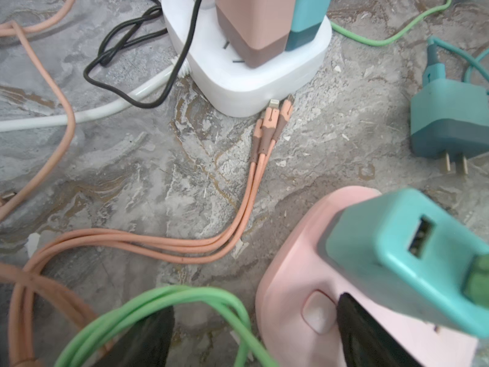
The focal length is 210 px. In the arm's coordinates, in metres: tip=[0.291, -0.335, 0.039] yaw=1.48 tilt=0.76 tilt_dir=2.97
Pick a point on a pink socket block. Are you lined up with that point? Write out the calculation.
Pink socket block: at (297, 274)
Going straight down, the gripper lands at: (252, 304)
Error right in the image ≈ 0.021 m
Error up in the image ≈ 0.013 m
Image right, in the arm's axes = (cos(yaw), sin(yaw)) = (cos(1.48), sin(1.48)) = (0.091, 0.996)
Image up, in the arm's axes = (-sin(yaw), cos(yaw)) = (-0.996, 0.091)
Move = error right * image right + error up * image up = 0.021 * (0.091, 0.996) + 0.013 * (-0.996, 0.091) = (-0.011, 0.022) m
Target = tip + move = (0.291, -0.335) + (-0.011, 0.022) = (0.280, -0.313) m
Length of the move = sqrt((-0.011)^2 + 0.022^2) = 0.025 m
Lined up (within 0.02 m)? 0.025 >= 0.02, so no
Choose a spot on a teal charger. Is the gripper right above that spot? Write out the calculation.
Teal charger: at (399, 247)
Going straight down, the gripper lands at: (252, 304)
Error right in the image ≈ 0.038 m
Error up in the image ≈ 0.023 m
Image right, in the arm's axes = (cos(yaw), sin(yaw)) = (cos(1.48), sin(1.48)) = (0.091, 0.996)
Image up, in the arm's axes = (-sin(yaw), cos(yaw)) = (-0.996, 0.091)
Move = error right * image right + error up * image up = 0.038 * (0.091, 0.996) + 0.023 * (-0.996, 0.091) = (-0.019, 0.040) m
Target = tip + move = (0.291, -0.335) + (-0.019, 0.040) = (0.272, -0.295) m
Length of the move = sqrt((-0.019)^2 + 0.040^2) = 0.044 m
Lined up (within 0.02 m)? 0.044 >= 0.02, so no
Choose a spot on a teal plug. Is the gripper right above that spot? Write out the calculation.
Teal plug: at (452, 129)
Going straight down, the gripper lands at: (252, 304)
Error right in the image ≈ 0.133 m
Error up in the image ≈ 0.094 m
Image right, in the arm's axes = (cos(yaw), sin(yaw)) = (cos(1.48), sin(1.48)) = (0.091, 0.996)
Image up, in the arm's axes = (-sin(yaw), cos(yaw)) = (-0.996, 0.091)
Move = error right * image right + error up * image up = 0.133 * (0.091, 0.996) + 0.094 * (-0.996, 0.091) = (-0.082, 0.141) m
Target = tip + move = (0.291, -0.335) + (-0.082, 0.141) = (0.209, -0.194) m
Length of the move = sqrt((-0.082)^2 + 0.141^2) = 0.163 m
Lined up (within 0.02 m)? 0.163 >= 0.02, so no
